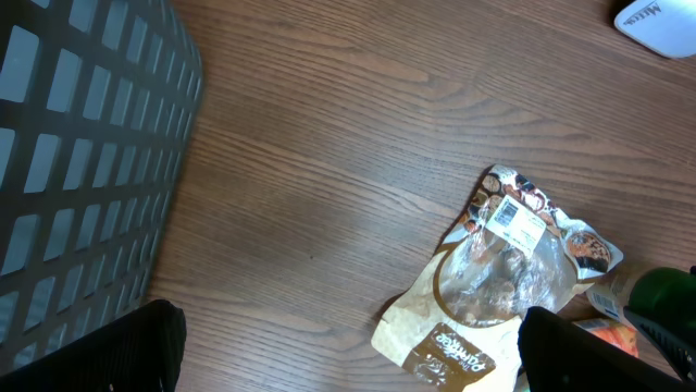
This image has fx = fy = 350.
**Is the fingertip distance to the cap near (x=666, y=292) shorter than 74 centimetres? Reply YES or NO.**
YES.

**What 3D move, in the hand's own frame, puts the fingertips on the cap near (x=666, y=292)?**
Right by 27.1 centimetres, down by 13.2 centimetres and forward by 16.3 centimetres.

